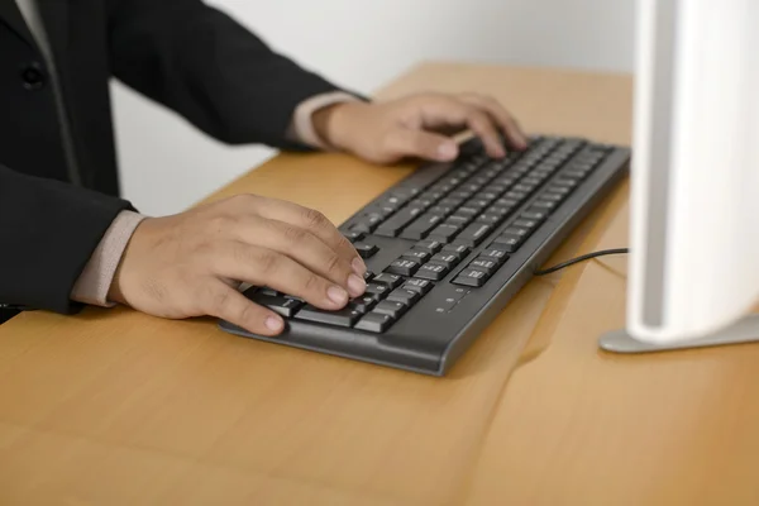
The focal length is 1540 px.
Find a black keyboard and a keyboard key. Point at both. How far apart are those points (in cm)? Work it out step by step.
Black keyboard: at (453, 251), depth ~ 109.0 cm
Keyboard key: at (329, 316), depth ~ 99.9 cm
Difference across the image ~ 9.5 cm
Depth difference = 109.0 - 99.9 = 9.1 cm
Total distance = sqrt(difference across the image**2 + depth difference**2) = sqrt(9.5**2 + 9.1**2) = 13.2 cm
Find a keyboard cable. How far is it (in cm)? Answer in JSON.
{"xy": [581, 259], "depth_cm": 112.4}
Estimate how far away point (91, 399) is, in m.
0.96
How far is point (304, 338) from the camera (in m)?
1.00
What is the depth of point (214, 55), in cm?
153.2
